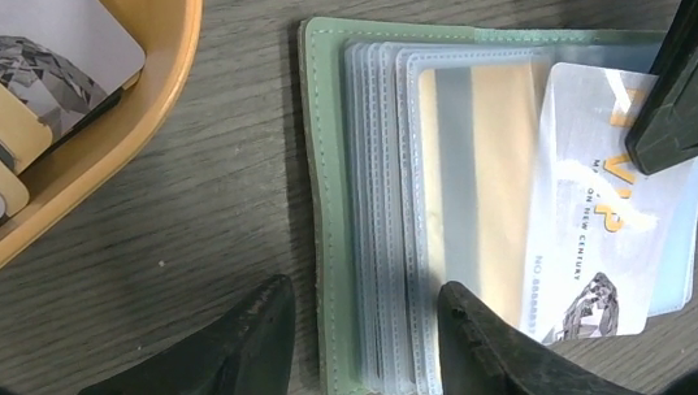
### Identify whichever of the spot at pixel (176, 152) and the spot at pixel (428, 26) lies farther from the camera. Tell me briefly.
The spot at pixel (428, 26) is further.

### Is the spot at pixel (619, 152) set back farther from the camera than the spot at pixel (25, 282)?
yes

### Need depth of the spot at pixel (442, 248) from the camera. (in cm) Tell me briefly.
I'd estimate 15.3 cm.

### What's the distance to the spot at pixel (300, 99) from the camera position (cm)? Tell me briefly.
Somewhere near 14.2 cm.

